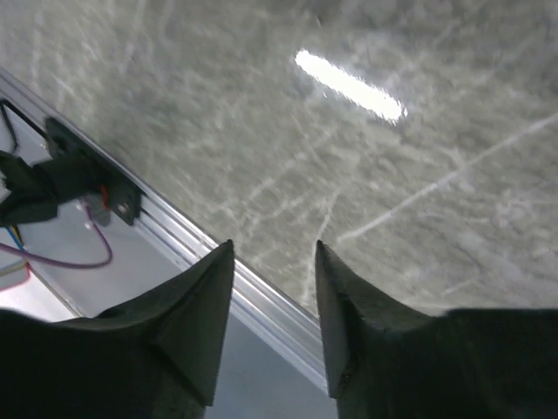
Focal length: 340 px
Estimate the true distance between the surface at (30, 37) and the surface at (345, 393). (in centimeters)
about 57.1 cm
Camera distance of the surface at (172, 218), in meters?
about 0.435 m
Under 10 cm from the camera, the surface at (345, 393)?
yes
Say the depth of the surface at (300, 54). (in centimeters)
about 25.3 cm
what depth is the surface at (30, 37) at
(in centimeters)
about 44.2 cm
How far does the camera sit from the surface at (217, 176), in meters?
about 0.356 m
